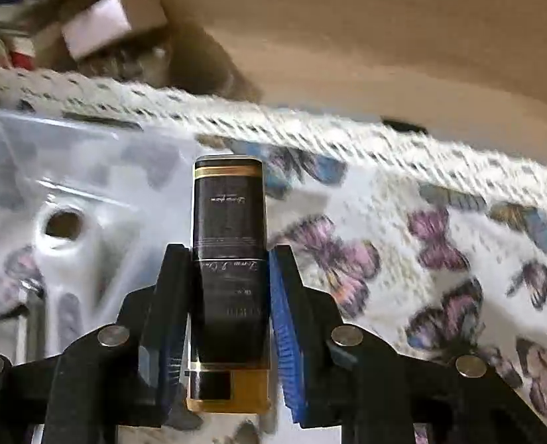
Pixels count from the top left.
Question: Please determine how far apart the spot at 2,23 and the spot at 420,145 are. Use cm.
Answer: Somewhere around 35.9 cm.

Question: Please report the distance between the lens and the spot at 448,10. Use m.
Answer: The spot at 448,10 sits about 0.279 m away.

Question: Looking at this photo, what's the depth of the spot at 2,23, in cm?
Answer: The depth is 26.0 cm.

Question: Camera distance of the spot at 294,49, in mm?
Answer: About 348 mm from the camera.

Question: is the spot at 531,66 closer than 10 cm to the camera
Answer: no

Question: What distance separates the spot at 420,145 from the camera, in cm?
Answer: Depth: 29.5 cm.

